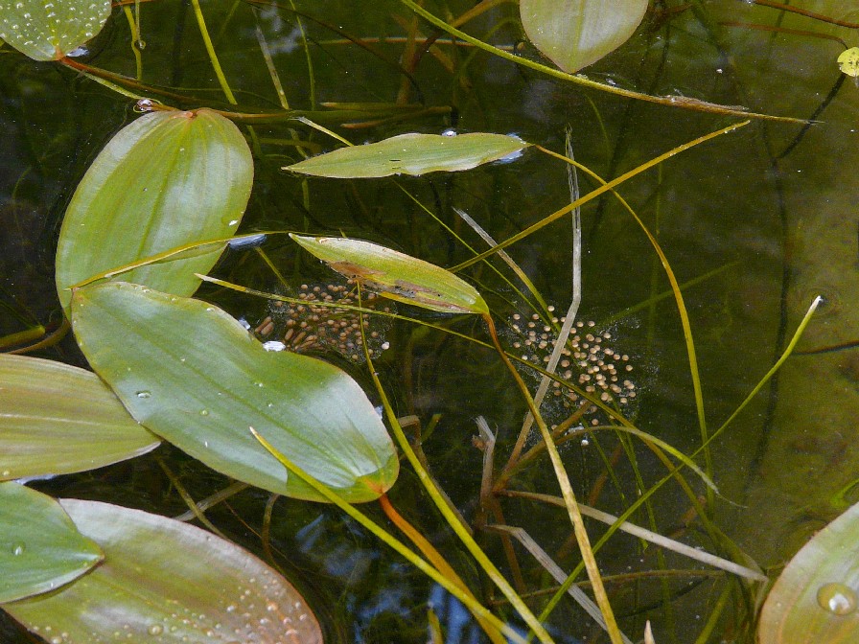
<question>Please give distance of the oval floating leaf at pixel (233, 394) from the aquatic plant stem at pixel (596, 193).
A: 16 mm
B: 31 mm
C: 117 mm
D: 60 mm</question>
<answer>C</answer>
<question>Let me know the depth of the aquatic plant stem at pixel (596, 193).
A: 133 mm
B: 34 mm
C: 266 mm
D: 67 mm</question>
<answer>C</answer>
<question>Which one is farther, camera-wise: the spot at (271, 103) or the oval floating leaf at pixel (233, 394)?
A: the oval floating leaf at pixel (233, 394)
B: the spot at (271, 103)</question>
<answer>B</answer>
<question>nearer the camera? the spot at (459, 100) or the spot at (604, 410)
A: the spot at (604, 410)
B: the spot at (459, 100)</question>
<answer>A</answer>
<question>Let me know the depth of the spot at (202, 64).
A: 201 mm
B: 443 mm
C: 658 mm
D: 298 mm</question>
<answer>D</answer>
